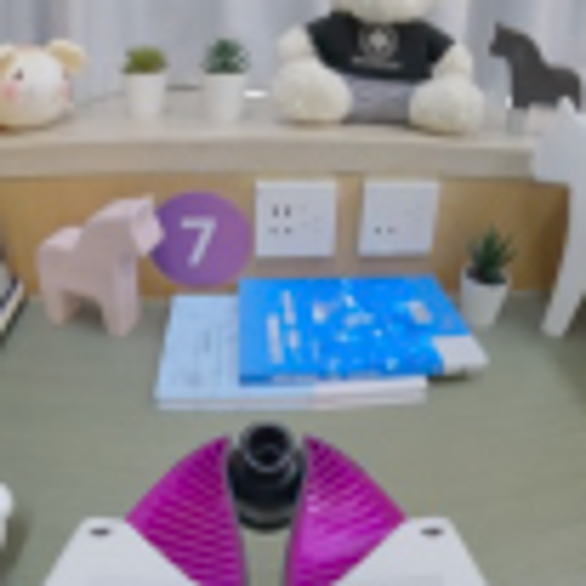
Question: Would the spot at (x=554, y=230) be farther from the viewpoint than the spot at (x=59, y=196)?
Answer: yes

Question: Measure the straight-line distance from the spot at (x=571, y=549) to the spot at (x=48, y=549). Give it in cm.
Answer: 38.0 cm

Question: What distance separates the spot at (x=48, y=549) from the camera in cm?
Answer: 28.6 cm

